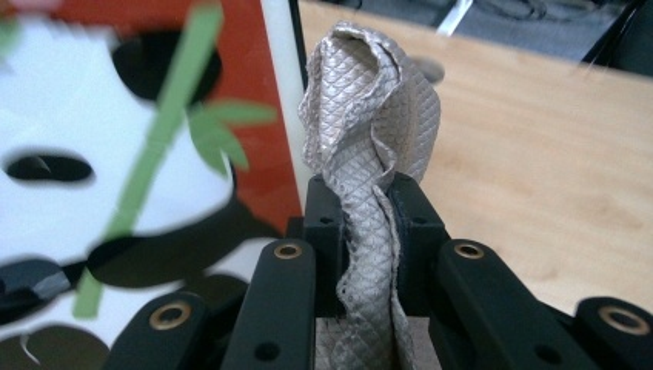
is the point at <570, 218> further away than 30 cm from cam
No.
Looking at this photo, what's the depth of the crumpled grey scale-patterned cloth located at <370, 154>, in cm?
I'd say 9.4 cm.
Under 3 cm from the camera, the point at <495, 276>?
No.
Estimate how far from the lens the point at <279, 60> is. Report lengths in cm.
Estimated at 9.9 cm.
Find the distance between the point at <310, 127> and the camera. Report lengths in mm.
I'd say 95 mm.
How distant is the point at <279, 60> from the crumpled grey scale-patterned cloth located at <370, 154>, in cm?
Just about 3.9 cm.
